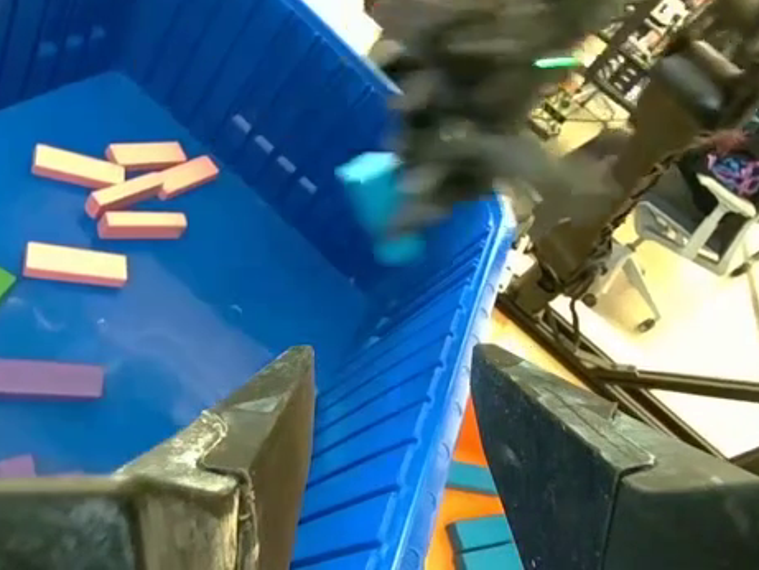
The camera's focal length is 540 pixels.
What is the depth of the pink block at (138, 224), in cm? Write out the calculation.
Physical size ≈ 6.1 cm
Edge pixels: (99, 224), (186, 224)
Size in the image = 186 - 99 = 87 px
Distance = focal length × physical size / size in the image = 540 × 6.1 / 87 = 37.9 cm
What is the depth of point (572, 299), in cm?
69.5
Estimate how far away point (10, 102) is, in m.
0.38
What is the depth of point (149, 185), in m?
0.40
